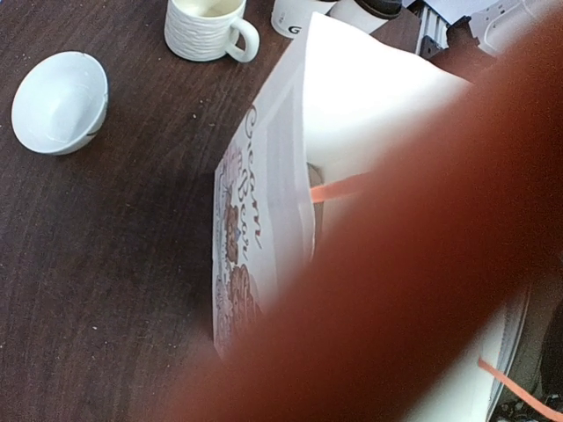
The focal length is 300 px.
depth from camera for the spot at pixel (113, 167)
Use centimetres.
~29.9cm
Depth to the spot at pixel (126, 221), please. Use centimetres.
~30.2cm
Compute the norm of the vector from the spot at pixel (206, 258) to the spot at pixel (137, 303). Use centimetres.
~9.9cm
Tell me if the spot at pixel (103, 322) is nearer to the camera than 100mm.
Nope
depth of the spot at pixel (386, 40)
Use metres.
~0.452m
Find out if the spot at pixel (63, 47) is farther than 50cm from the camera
Nope
